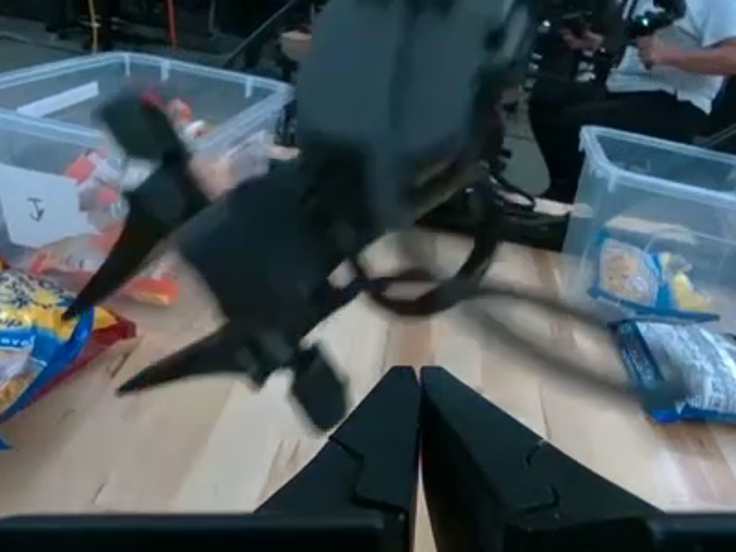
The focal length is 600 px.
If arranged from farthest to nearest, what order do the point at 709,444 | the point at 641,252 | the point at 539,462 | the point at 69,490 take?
1. the point at 641,252
2. the point at 709,444
3. the point at 69,490
4. the point at 539,462

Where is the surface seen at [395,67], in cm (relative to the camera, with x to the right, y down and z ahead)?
(1.0, -7.5, 21.5)

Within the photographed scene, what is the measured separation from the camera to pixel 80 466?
1.112 ft

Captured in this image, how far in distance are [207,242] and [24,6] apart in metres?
6.308

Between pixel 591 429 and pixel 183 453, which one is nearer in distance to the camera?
pixel 183 453

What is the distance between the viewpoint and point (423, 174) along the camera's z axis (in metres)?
0.225

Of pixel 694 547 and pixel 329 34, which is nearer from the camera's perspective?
pixel 694 547

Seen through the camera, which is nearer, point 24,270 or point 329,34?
point 329,34

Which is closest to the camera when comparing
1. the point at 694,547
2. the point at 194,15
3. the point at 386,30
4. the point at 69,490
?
the point at 694,547

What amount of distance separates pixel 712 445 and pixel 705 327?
16.2 centimetres

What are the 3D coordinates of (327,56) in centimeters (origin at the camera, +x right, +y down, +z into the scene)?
(-1.5, -8.1, 22.1)

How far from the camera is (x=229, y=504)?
333 mm

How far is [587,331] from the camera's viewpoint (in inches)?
22.82

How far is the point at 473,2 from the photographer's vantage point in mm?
225

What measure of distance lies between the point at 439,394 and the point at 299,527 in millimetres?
59

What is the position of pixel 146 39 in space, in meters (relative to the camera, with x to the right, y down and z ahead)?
(-1.892, -2.016, 5.100)

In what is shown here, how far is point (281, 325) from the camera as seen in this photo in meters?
0.234

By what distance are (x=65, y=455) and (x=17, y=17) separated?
6.285 metres

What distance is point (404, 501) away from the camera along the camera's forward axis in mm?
60

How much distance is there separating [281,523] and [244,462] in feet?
1.150

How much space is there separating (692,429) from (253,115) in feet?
1.418

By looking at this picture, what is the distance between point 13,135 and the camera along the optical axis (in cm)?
39.7

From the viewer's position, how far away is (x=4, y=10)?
5305mm
